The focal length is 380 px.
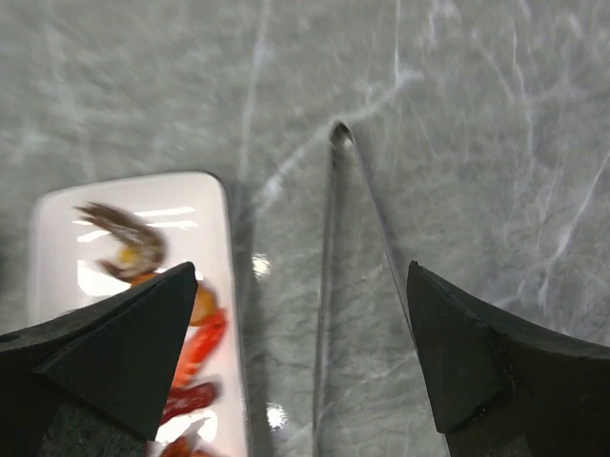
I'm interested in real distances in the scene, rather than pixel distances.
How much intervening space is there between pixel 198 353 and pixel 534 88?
0.325 m

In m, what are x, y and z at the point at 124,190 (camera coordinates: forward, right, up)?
(0.283, -0.143, 0.027)

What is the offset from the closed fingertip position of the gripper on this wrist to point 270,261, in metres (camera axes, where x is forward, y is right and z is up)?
(0.143, -0.027, -0.009)

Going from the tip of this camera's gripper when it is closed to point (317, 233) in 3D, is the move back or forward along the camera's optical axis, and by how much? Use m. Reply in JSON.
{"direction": "forward", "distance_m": 0.142}

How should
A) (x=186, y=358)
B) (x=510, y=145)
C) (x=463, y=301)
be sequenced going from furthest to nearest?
(x=510, y=145) > (x=186, y=358) > (x=463, y=301)

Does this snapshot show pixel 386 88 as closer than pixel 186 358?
No

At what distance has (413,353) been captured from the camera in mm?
273

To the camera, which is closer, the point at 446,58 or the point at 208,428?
the point at 208,428

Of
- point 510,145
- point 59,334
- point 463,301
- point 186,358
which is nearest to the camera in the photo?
point 59,334

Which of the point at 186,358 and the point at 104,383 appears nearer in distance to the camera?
the point at 104,383

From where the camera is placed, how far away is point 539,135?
0.287 meters

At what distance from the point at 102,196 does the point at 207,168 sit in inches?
3.21

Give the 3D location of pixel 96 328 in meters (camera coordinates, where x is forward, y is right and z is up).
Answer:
(0.084, -0.049, -0.023)

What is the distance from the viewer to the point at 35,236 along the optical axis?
0.921 ft

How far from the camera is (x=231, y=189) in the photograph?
0.992 ft

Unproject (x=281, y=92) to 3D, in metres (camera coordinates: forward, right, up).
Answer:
(0.310, -0.025, 0.111)

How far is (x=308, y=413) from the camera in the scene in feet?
0.898

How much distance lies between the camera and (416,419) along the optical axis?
267 millimetres

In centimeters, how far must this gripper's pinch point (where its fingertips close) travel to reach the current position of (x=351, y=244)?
14.3

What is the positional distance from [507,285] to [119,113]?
0.343m

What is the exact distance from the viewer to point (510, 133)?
0.948ft

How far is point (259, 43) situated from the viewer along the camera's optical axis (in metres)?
0.318

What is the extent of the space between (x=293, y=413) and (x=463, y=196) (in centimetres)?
20.7

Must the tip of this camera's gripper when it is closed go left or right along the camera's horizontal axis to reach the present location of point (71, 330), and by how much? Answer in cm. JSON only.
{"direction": "left", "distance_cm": 4.8}

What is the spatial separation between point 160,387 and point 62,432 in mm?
44

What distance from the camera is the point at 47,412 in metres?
0.068

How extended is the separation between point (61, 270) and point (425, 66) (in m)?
0.329
